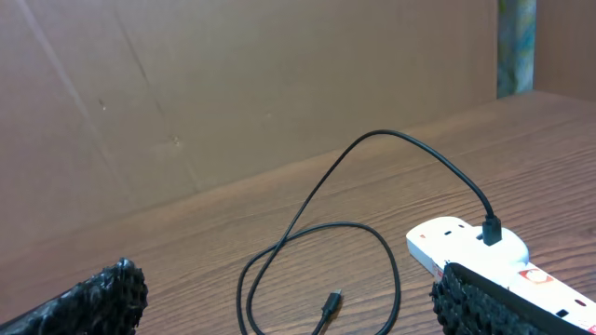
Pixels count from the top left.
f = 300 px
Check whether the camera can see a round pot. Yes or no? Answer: No
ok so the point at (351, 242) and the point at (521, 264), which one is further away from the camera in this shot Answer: The point at (351, 242)
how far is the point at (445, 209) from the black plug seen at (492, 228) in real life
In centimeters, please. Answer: 14.4 cm
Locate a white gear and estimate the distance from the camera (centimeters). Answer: No white gear visible
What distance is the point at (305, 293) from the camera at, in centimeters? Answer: 32.5 cm
